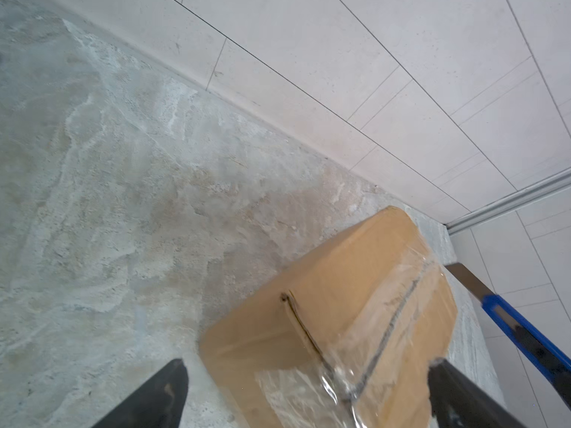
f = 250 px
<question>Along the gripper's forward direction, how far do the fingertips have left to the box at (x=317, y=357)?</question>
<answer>Roughly 2.4 cm.</answer>
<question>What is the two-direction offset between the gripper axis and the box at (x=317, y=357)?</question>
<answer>Right: 0.7 cm; down: 2.3 cm.</answer>
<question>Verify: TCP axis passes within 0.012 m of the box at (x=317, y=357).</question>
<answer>No.</answer>
